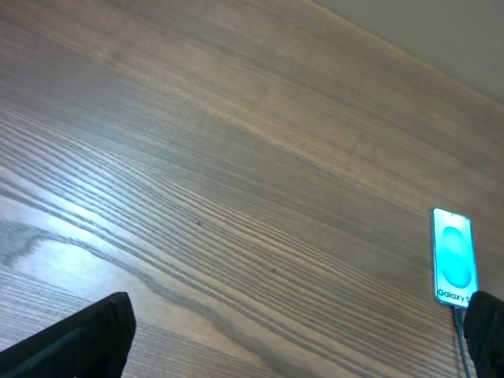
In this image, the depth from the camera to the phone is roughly 488 mm.
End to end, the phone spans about 138 mm.
